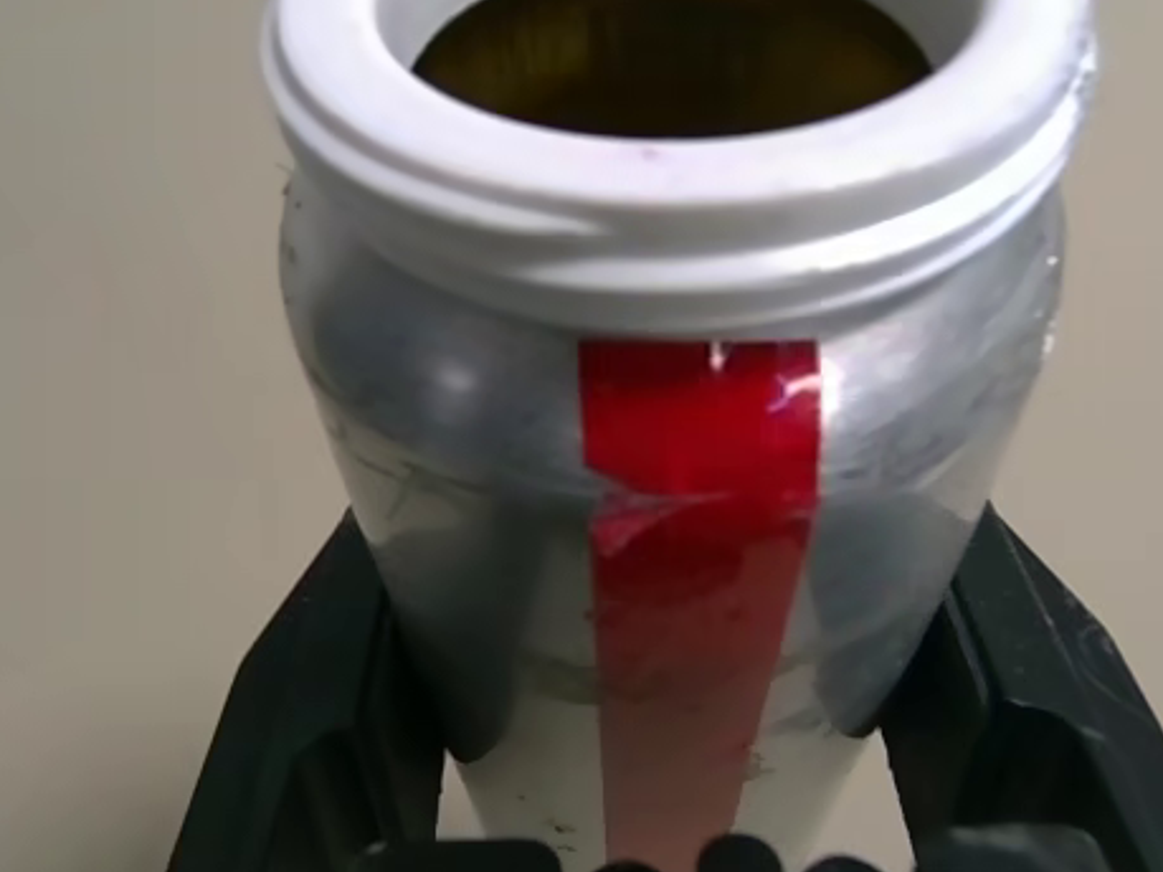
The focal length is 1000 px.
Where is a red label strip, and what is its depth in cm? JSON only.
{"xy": [705, 432], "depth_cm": 5.5}
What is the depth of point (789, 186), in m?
0.048
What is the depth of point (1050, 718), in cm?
7.5
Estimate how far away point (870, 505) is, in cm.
6.0
